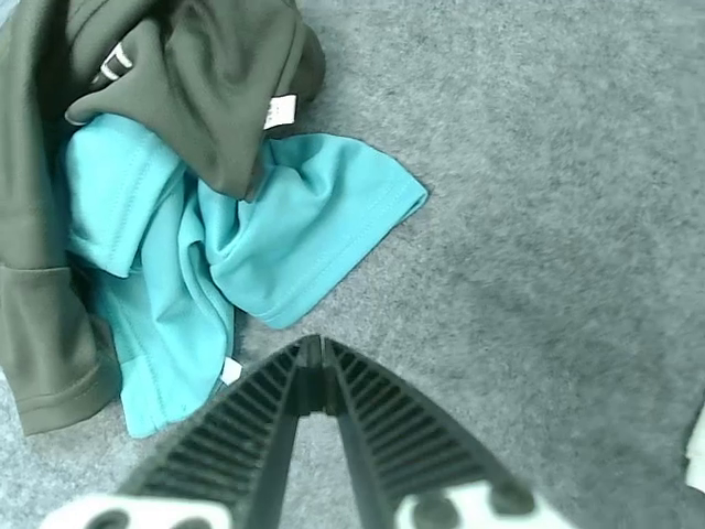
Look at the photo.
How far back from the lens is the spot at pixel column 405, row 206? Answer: about 10.3 inches
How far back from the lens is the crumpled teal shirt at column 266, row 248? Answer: about 9.4 inches
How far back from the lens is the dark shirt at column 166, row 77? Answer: about 8.1 inches
